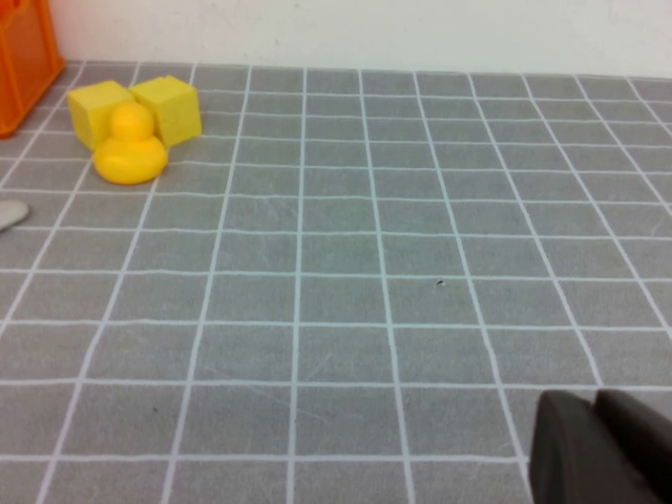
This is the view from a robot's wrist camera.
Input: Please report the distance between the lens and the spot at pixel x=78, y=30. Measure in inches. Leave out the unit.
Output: 21.3
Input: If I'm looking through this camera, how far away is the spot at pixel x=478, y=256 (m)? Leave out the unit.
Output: 0.387
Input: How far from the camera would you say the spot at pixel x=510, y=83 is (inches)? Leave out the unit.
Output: 22.5
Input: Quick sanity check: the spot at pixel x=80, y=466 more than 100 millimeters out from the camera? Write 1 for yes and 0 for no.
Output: 1
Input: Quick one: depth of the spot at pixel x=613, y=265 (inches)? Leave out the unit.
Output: 15.3
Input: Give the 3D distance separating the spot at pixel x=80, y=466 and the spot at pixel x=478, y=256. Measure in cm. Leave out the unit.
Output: 24.4
